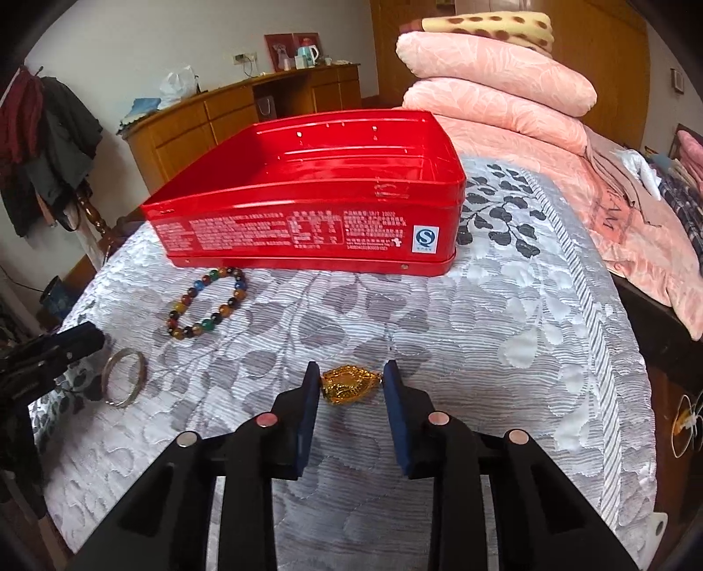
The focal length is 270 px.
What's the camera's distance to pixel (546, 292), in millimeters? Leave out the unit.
154
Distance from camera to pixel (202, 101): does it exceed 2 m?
No
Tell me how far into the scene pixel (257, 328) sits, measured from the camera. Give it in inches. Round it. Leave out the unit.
6
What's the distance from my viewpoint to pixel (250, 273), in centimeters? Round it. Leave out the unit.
19
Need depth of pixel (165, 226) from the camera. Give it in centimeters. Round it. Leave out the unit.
18
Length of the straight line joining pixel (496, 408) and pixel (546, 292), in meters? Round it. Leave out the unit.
0.10
